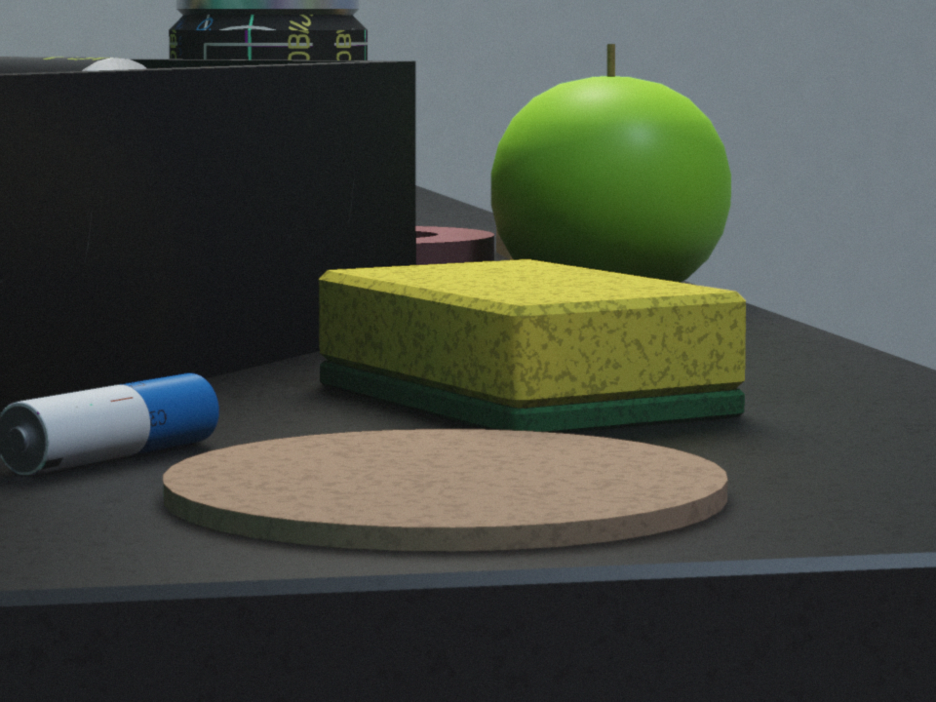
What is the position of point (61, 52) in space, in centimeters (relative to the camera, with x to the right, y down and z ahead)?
(-51.2, -37.7, 331.2)

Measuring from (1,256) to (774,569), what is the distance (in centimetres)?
20.7

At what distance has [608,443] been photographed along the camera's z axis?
0.517 meters

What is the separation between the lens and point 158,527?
452mm

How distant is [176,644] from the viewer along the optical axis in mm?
407

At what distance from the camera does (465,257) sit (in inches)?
31.79

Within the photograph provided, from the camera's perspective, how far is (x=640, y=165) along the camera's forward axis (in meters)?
0.777

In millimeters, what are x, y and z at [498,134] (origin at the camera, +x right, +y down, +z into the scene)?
(43, -303, 3670)

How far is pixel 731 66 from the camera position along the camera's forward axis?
3.872 m

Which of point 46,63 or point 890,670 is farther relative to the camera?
point 46,63

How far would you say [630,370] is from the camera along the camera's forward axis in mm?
560

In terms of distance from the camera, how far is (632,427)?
56.2 cm

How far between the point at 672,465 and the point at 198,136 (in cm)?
18.7

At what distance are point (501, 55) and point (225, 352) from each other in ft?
9.982

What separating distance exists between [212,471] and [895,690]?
0.437ft

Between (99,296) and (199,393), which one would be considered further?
(99,296)

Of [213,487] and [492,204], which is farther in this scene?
[492,204]
